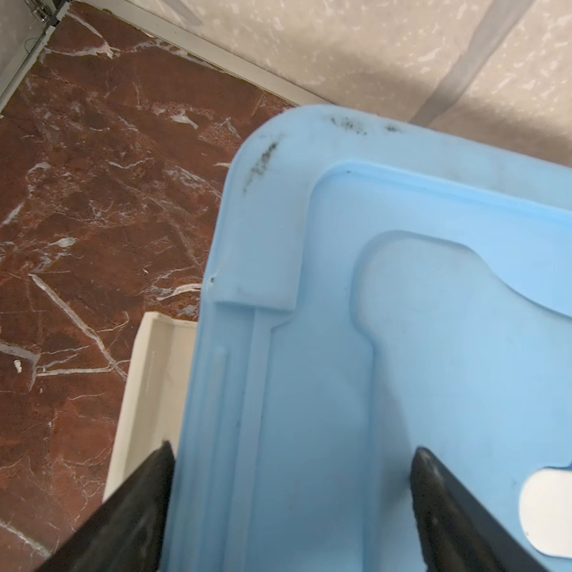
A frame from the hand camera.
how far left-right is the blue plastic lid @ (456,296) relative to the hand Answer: right by 5.7 centimeters
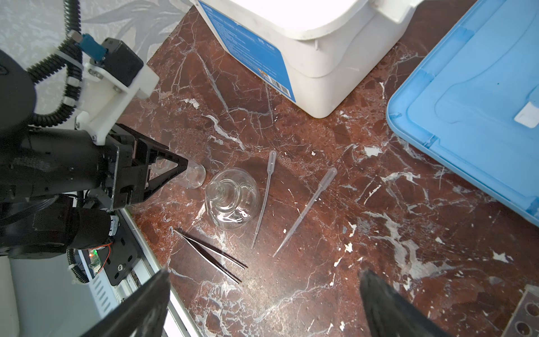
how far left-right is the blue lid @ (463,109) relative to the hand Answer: right by 25.1 centimeters
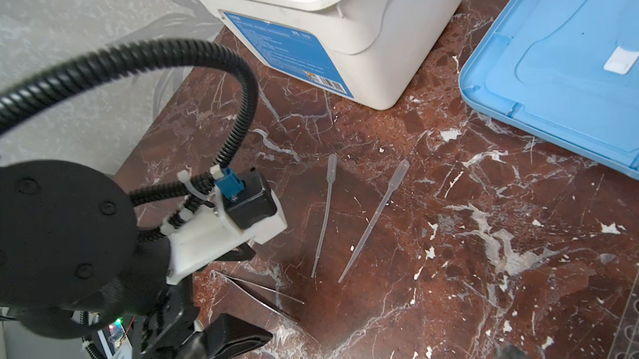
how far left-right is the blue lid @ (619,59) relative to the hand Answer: right by 25.8 centimeters
